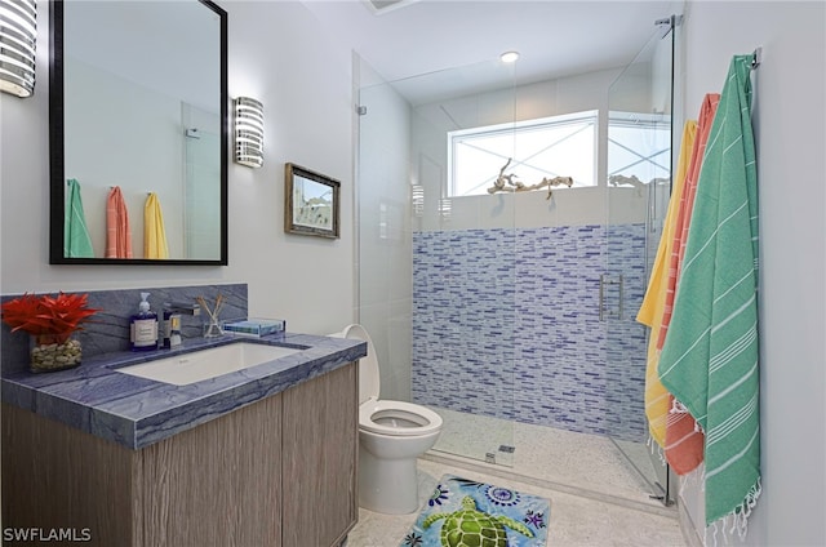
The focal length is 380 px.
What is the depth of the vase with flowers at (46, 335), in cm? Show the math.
Edges: (0, 311), (98, 311)
Physical size ≈ 25.8 cm
Size in the image = 98 − 0 = 98 px
Depth = focal length × physical size ÷ size in the image = 380 × 25.8 ÷ 98 = 100.0 cm
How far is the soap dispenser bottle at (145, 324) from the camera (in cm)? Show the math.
Edges: (144, 292), (144, 350)
Physical size ≈ 19.3 cm
Size in the image = 350 − 292 = 58 px
Depth = focal length × physical size ÷ size in the image = 380 × 19.3 ÷ 58 = 126.4 cm
